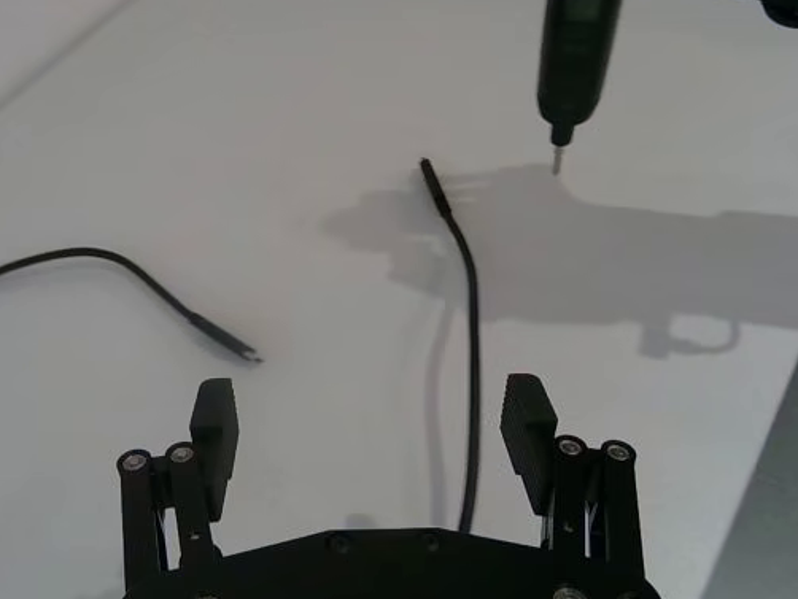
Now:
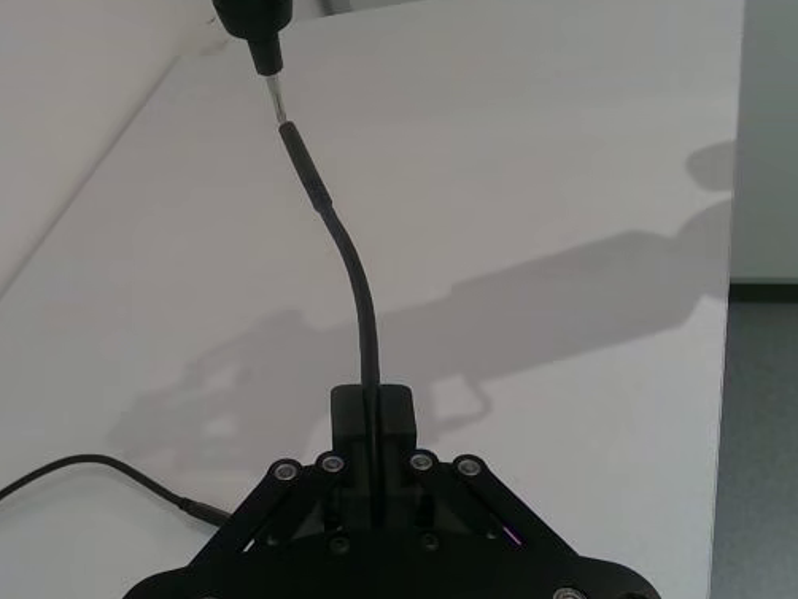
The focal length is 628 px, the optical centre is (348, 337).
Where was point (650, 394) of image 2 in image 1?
[725, 369]
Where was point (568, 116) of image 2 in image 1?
[719, 59]
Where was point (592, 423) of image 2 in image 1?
[655, 379]
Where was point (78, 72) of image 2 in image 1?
out of view
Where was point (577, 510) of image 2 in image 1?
hidden
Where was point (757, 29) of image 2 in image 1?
out of view
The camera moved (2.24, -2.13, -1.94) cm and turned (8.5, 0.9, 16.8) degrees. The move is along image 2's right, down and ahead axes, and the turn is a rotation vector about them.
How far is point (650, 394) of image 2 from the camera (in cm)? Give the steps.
Same point in image 1: (725, 369)
Lens distortion: small
Without the rotation = (725, 369) rotated by (-8.5, -0.9, -16.8) degrees = (721, 352)
Shift in x = 721 − 650 = 71 px
Pixels from centre = 721 − 348 = 373 px
Depth = (focal length × move right − pixels from centre × move ahead) ÷ shift = (628 × 2.24 − 373 × (-1.94)) ÷ 71 = (1406.72 − (-723.62)) ÷ 71 = 2130.34 ÷ 71 = 30.0 cm
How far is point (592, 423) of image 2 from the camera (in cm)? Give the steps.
Same point in image 1: (655, 379)
Lens distortion: small
Without the rotation = (655, 379) rotated by (-8.5, -0.9, -16.8) degrees = (659, 382)
Shift in x = 659 − 592 = 67 px
Pixels from centre = 659 − 348 = 311 px
Depth = (focal length × move right − pixels from centre × move ahead) ÷ shift = (628 × 2.24 − 311 × (-1.94)) ÷ 67 = (1406.72 − (-603.34)) ÷ 67 = 2010.06 ÷ 67 = 30.0 cm
